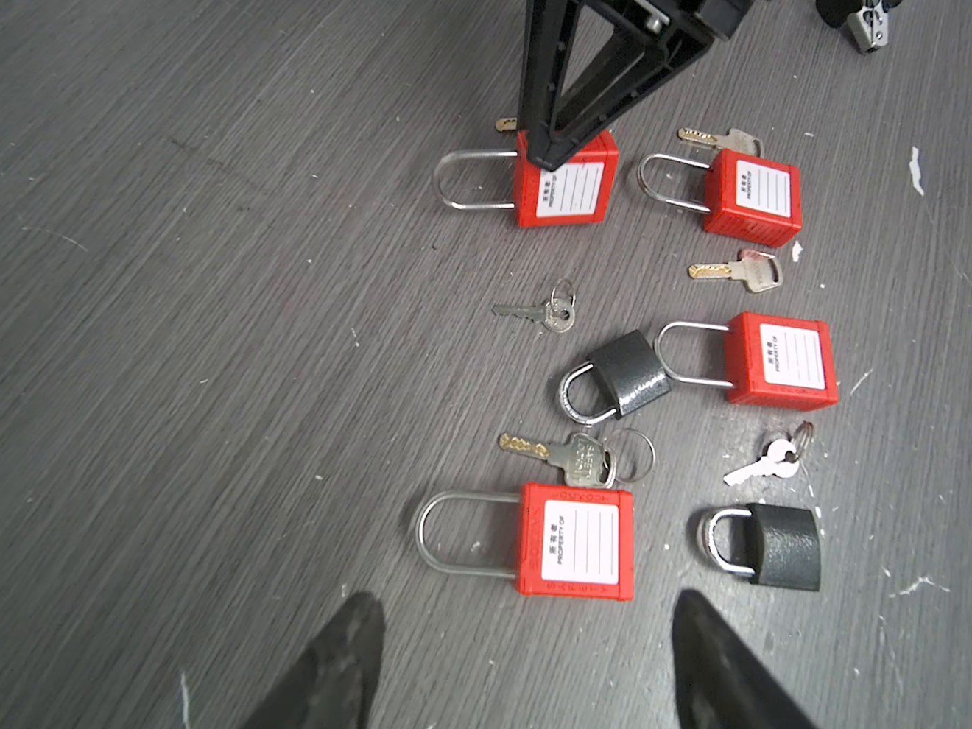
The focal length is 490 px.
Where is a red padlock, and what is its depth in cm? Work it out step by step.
Location: (574, 523)
Edge pixels: (415, 532), (633, 545)
Size in the image = sqrt((633 - 415)**2 + (545 - 532)**2) = 218 px
Actual size ~ 8.9 cm
Distance from the camera = focal length * actual size / size in the image = 490 * 8.9 / 218 = 20.0 cm
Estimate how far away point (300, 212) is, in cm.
24.2
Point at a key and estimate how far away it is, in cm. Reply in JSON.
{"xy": [776, 465], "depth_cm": 23.6}
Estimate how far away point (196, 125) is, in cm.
24.9
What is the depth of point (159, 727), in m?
0.173
